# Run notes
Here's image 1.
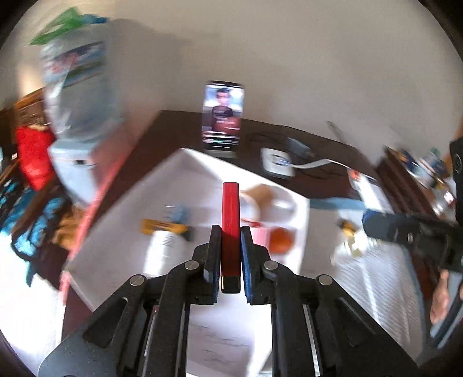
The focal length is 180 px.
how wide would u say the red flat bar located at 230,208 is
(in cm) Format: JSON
{"result_cm": 1.1}
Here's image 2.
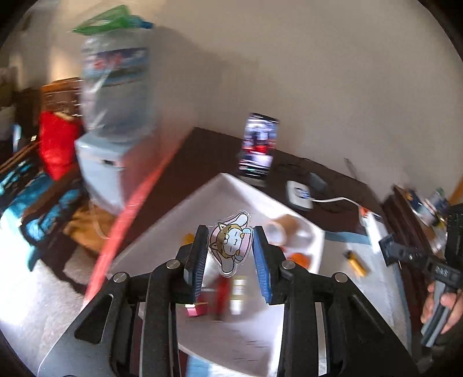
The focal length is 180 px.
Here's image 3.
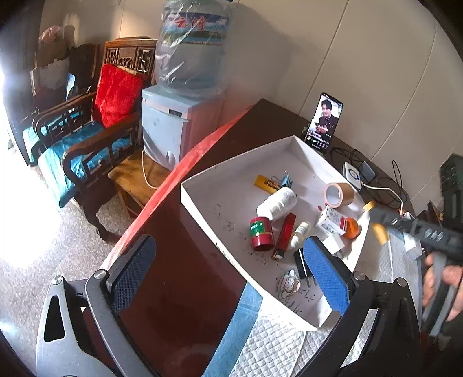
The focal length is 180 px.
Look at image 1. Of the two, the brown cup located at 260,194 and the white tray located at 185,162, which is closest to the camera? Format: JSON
{"result": "brown cup"}
